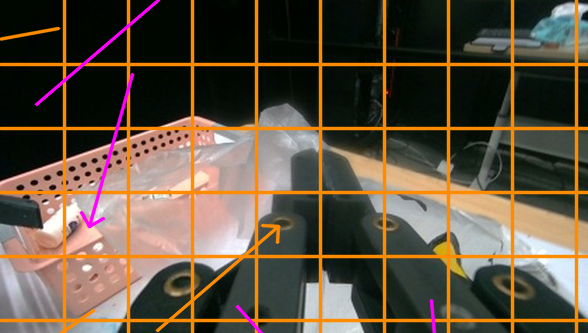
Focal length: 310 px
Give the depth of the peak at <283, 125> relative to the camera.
~5.9 in

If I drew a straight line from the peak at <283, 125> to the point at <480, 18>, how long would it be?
~74.4 in

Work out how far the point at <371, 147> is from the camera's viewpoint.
~78.7 in

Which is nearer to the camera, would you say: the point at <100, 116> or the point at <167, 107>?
the point at <100, 116>

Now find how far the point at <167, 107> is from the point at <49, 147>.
~17.0 in

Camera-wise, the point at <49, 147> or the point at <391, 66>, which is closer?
the point at <49, 147>

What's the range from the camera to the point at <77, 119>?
~37.6 in

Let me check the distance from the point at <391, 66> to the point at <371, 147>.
~22.0 in

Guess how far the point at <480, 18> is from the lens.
~62.3 in

